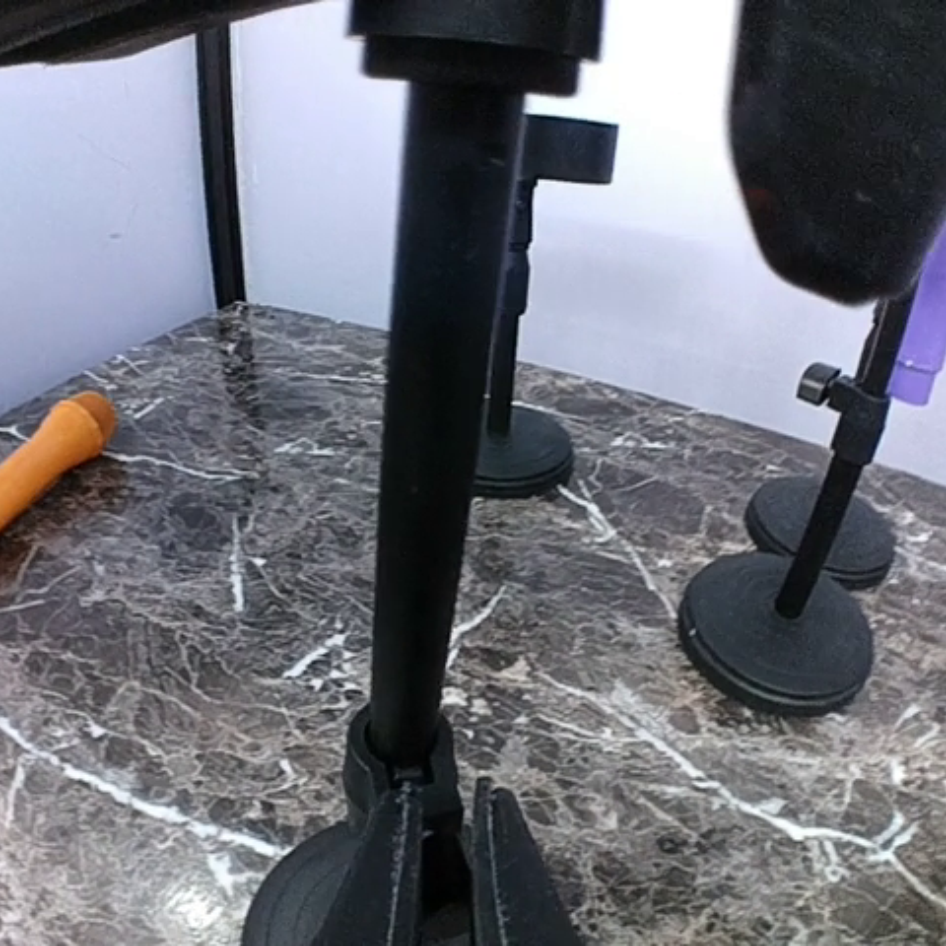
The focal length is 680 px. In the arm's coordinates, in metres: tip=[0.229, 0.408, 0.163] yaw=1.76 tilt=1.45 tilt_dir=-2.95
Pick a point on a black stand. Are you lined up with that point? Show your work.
Black stand: at (525, 454)
Spot straight below the gripper: (443, 840)
Error right in the picture ≈ 0.059 m
Error up in the picture ≈ 0.340 m
Picture right, in the arm's axes = (cos(yaw), sin(yaw)) = (cos(1.76), sin(1.76)) = (-0.188, 0.982)
Picture up, in the arm's axes = (-sin(yaw), cos(yaw)) = (-0.982, -0.188)
Move = error right × picture right + error up × picture up = 0.059 × (-0.188, 0.982) + 0.340 × (-0.982, -0.188) = (-0.345, -0.006) m
New position = tip + move = (0.229, 0.408) + (-0.345, -0.006) = (-0.116, 0.402) m
Length of the move = √((-0.345)² + (-0.006)²) = 0.345 m
Lined up (within 0.02 m)? 0.345 ≥ 0.02, so no
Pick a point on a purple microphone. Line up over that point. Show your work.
Purple microphone: at (923, 353)
Spot straight below the gripper: (443, 840)
Error right in the picture ≈ 0.240 m
Error up in the picture ≈ 0.216 m
Picture right, in the arm's axes = (cos(yaw), sin(yaw)) = (cos(1.76), sin(1.76)) = (-0.188, 0.982)
Picture up, in the arm's axes = (-sin(yaw), cos(yaw)) = (-0.982, -0.188)
Move = error right × picture right + error up × picture up = 0.240 × (-0.188, 0.982) + 0.216 × (-0.982, -0.188) = (-0.257, 0.195) m
New position = tip + move = (0.229, 0.408) + (-0.257, 0.195) = (-0.028, 0.603) m
Length of the move = √((-0.257)² + 0.195²) = 0.323 m
Lined up before the move (within 0.02 m)? 0.323 ≥ 0.02, so no
